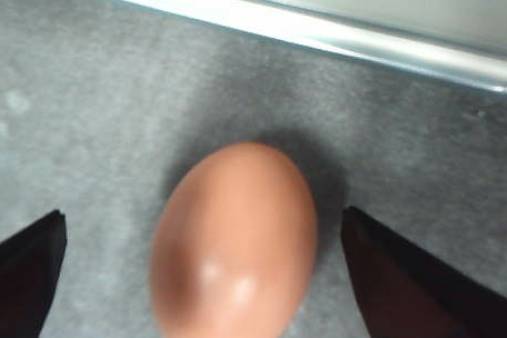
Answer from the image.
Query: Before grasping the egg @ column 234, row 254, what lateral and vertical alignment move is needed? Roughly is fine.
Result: Right: 7 mm, down: 8 mm.
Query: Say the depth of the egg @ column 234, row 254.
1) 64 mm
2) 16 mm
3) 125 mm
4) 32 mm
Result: 3)
